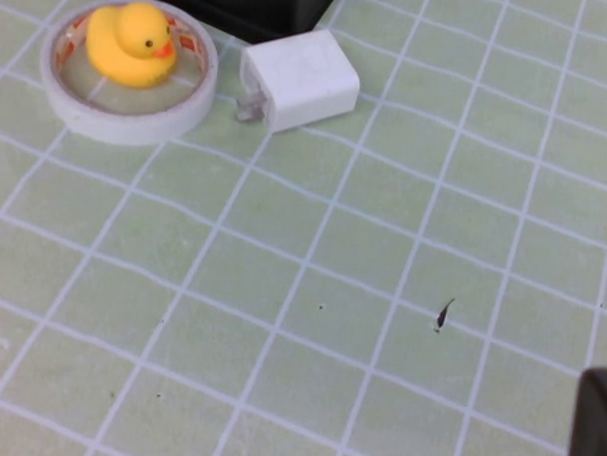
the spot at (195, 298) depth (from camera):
39 cm
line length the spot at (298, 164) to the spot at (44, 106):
14 cm
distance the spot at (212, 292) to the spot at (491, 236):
15 cm
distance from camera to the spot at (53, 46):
43 cm
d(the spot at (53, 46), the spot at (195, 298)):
16 cm
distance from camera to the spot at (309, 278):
40 cm
